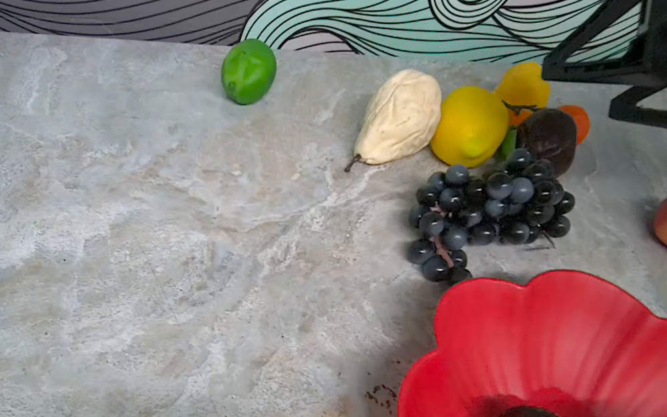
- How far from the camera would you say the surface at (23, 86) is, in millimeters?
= 426
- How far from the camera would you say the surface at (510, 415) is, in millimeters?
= 276
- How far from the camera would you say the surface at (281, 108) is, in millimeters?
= 489
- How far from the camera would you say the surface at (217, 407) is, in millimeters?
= 259
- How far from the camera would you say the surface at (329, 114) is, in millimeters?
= 501
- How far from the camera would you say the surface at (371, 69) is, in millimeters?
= 583
